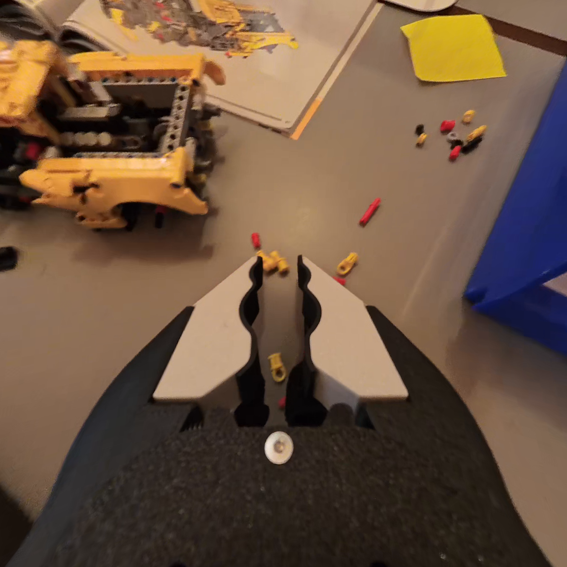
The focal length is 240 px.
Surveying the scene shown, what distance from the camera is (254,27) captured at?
0.23m

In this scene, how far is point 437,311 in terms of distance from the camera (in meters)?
0.16

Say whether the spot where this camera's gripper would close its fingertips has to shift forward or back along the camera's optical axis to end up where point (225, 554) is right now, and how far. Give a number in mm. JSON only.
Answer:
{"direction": "back", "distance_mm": 115}

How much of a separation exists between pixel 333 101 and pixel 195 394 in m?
0.25

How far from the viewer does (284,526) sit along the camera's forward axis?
0.04 metres

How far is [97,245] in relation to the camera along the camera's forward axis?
177mm

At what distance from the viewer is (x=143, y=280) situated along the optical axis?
0.17m

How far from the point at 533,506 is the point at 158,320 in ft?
0.79

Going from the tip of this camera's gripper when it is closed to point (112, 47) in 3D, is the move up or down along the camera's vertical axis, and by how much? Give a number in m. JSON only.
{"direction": "up", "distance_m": 0.195}

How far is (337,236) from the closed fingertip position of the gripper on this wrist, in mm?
50

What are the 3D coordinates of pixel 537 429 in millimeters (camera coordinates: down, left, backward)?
(84, -146, -137)

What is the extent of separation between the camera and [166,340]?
0.08 meters

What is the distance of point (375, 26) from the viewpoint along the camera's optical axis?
0.763ft

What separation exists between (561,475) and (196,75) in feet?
1.06

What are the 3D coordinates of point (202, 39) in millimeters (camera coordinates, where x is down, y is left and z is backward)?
(-236, 79, -230)

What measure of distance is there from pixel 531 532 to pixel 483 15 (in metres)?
0.41

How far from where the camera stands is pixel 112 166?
5.45 inches

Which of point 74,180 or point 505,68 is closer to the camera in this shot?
point 74,180

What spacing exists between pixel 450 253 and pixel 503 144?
4.35 inches

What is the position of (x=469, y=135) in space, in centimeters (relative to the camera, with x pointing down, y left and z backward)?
(-11.8, -14.8, -19.0)

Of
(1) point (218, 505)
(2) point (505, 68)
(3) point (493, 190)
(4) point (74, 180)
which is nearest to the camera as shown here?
(1) point (218, 505)

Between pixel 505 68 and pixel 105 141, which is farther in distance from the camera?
pixel 505 68

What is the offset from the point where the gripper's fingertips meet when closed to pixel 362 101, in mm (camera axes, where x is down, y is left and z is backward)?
(-144, -70, -55)

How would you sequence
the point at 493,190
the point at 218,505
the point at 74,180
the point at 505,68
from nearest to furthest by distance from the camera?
the point at 218,505, the point at 74,180, the point at 493,190, the point at 505,68

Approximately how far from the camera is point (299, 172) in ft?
0.62

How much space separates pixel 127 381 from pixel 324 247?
0.14 metres

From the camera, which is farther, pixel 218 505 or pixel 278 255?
pixel 278 255
